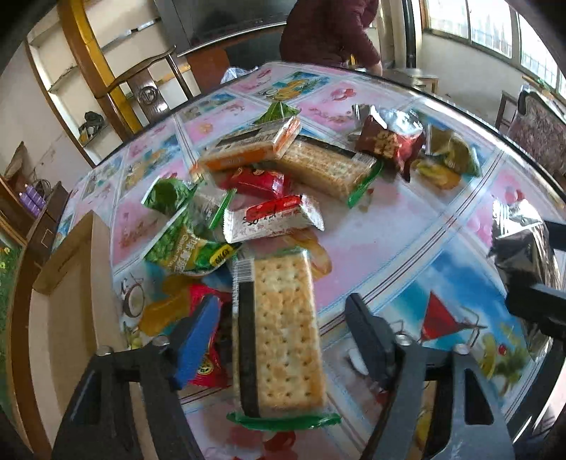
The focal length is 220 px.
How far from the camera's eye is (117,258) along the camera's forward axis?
195 mm

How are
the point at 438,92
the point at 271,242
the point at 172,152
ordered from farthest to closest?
the point at 438,92
the point at 172,152
the point at 271,242

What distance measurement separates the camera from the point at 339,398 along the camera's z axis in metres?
0.093

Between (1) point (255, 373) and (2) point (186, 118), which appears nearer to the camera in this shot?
(1) point (255, 373)

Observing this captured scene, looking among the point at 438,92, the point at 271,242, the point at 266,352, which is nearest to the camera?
the point at 266,352

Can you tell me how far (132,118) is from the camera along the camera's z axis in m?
1.021

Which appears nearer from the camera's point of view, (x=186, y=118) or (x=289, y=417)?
(x=289, y=417)

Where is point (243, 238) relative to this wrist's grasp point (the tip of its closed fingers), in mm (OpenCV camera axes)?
(-26, -35, 16)

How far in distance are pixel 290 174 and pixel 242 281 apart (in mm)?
108

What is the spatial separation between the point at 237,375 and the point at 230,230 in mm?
95

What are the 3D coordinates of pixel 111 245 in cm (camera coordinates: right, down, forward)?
(-21.3, 0.9, 21.1)

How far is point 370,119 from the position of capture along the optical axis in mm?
184

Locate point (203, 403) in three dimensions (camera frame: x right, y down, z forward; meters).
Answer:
(-0.050, 0.106, 0.102)

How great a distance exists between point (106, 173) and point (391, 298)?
1.917 feet

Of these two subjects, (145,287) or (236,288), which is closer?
(236,288)

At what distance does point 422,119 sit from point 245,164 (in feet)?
0.767

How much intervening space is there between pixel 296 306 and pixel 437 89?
83.47 inches

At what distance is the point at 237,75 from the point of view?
3.957 ft

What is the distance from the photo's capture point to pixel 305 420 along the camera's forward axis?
72 mm

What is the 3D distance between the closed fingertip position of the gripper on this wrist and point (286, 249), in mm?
36

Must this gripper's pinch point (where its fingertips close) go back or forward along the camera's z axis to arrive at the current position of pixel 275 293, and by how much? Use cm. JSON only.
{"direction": "back", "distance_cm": 1.9}

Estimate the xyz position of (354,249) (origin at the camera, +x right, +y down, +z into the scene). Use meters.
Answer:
(0.049, 0.008, 0.143)

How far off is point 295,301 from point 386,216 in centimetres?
9.8

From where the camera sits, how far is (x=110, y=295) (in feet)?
0.512

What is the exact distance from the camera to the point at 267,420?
7.2cm

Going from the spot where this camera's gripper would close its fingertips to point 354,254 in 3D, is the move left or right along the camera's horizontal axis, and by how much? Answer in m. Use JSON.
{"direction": "right", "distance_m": 0.049}

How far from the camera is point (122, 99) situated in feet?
2.931
